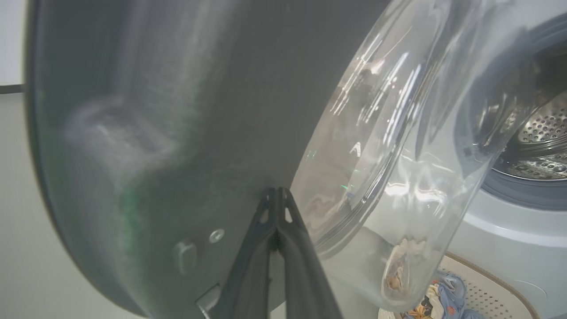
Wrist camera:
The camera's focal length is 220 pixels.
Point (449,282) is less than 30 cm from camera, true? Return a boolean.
false
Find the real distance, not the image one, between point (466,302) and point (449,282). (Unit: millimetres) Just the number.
50
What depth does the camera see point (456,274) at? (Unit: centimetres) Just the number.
51.3
